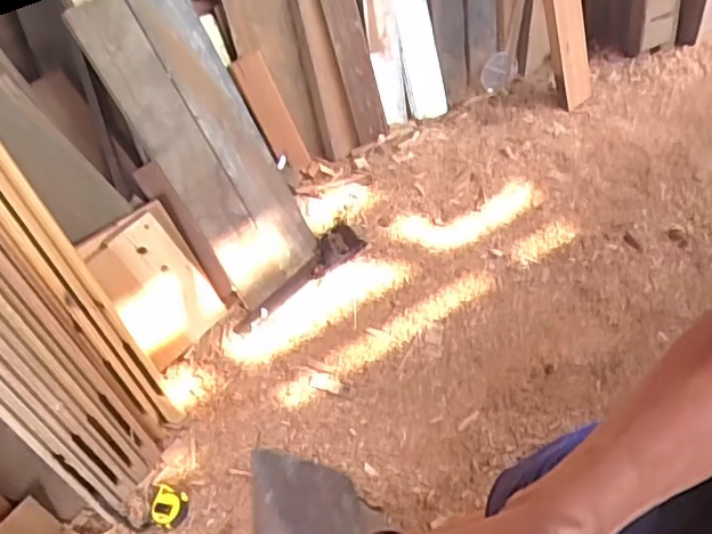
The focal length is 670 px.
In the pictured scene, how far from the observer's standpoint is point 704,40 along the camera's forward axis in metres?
1.887

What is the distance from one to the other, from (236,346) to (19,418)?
1.560 ft

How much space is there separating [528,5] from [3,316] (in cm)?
144.9

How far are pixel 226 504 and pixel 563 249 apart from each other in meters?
0.872

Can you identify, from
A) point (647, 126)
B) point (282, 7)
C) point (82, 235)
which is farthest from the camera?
point (647, 126)

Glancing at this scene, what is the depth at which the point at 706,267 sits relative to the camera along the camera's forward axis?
1.446 m

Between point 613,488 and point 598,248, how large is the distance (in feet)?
4.077

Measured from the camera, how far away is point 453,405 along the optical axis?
1315 millimetres

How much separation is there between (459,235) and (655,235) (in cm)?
43.7

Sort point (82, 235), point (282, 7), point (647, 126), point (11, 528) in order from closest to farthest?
1. point (11, 528)
2. point (82, 235)
3. point (282, 7)
4. point (647, 126)

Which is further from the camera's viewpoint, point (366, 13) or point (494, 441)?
point (366, 13)

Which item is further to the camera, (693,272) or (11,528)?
(693,272)

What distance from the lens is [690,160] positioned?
162.1 cm

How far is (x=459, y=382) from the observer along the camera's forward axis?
4.357ft

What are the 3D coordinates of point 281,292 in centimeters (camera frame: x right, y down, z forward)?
(-16.6, 5.7, 148.6)

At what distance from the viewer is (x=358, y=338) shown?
136.3 cm

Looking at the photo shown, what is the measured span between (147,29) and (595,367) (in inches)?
41.77

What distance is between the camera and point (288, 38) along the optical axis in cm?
159.1

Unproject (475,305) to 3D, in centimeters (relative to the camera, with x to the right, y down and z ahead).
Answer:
(25.1, 8.1, 140.7)

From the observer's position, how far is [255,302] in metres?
1.474

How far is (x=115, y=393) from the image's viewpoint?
1.196 meters

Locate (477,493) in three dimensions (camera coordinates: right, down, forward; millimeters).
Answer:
(224, 418, 1231)
